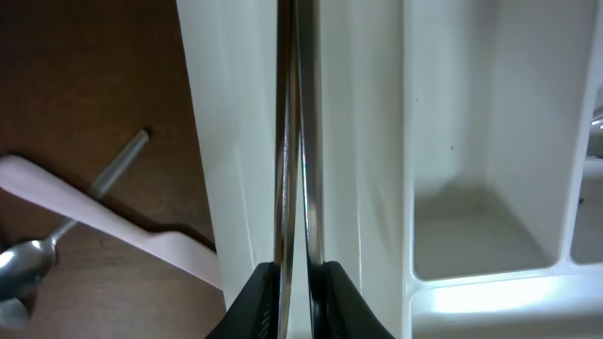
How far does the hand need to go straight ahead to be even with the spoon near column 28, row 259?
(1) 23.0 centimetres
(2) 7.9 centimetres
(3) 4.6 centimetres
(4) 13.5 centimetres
2
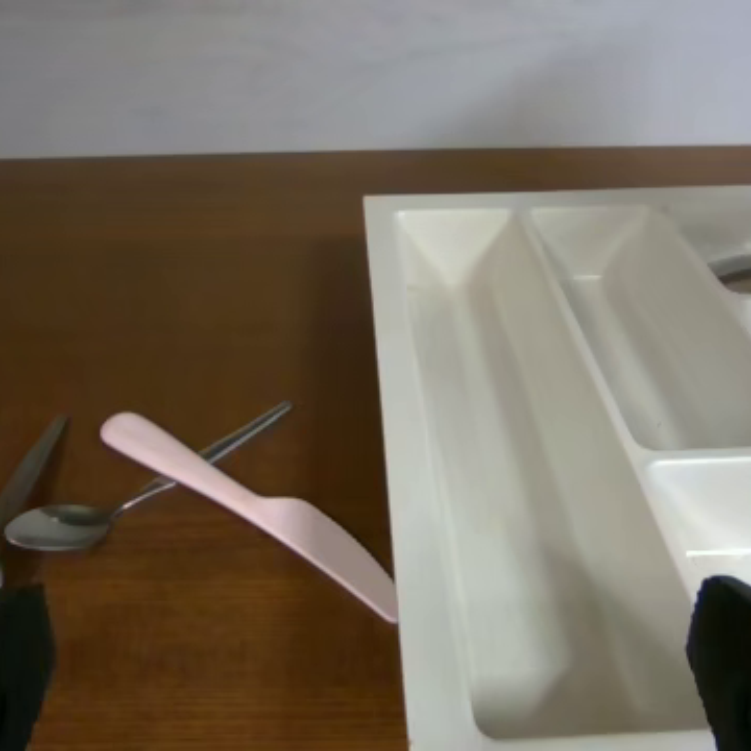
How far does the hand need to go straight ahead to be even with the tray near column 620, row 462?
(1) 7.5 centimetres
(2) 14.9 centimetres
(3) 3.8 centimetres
2
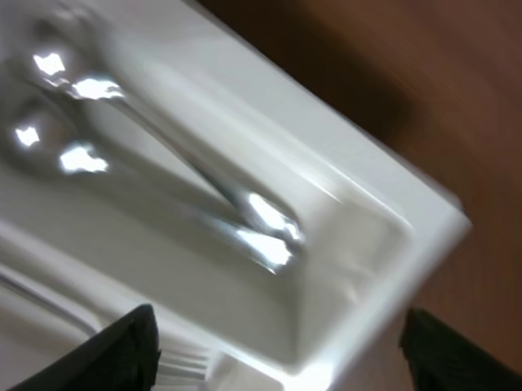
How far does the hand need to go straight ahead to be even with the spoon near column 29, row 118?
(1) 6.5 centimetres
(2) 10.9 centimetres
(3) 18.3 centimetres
2
